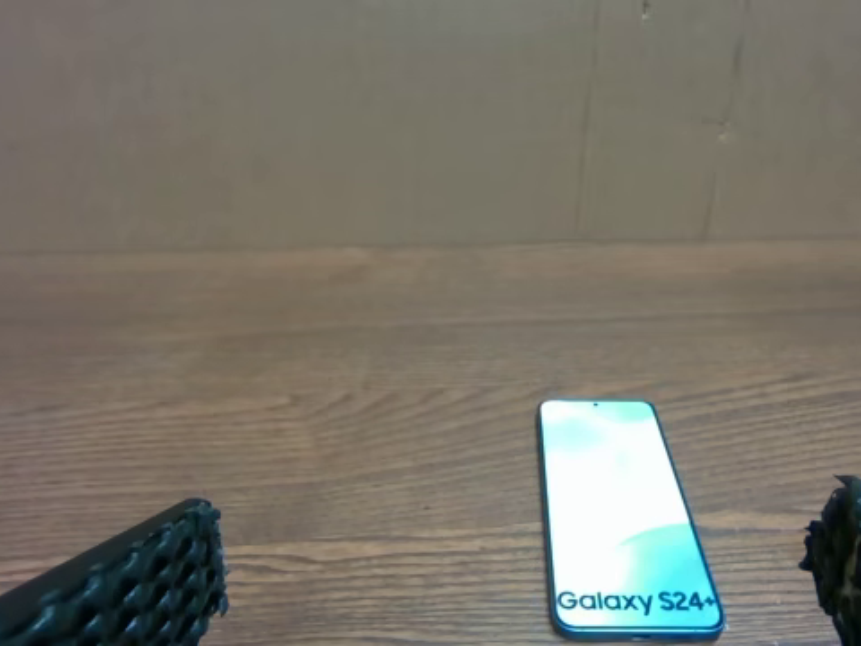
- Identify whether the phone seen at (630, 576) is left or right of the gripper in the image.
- The answer is right.
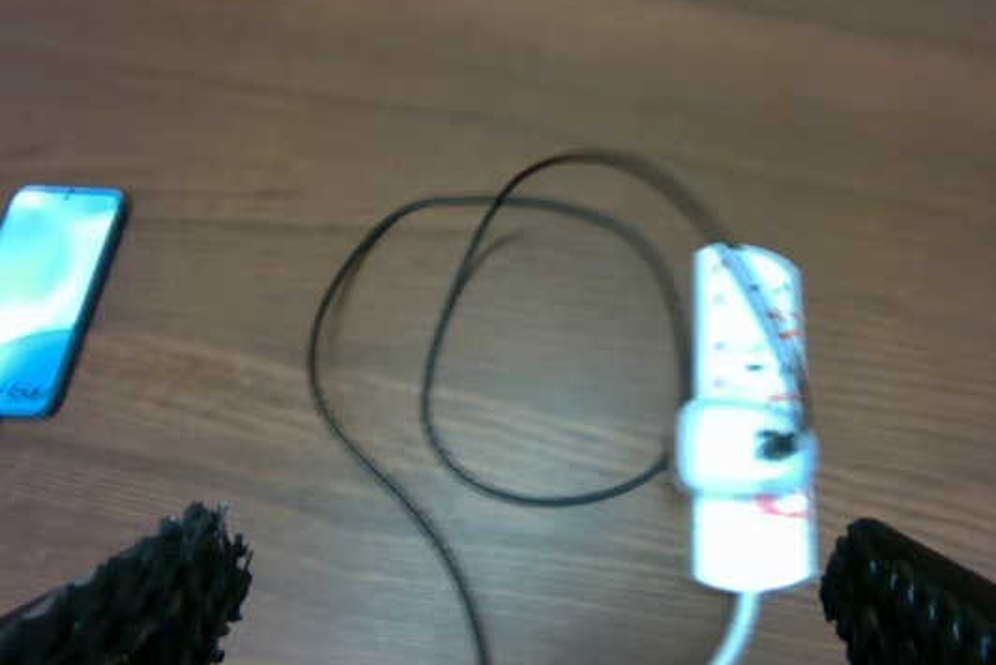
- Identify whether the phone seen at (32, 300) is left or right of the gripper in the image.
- The answer is left.
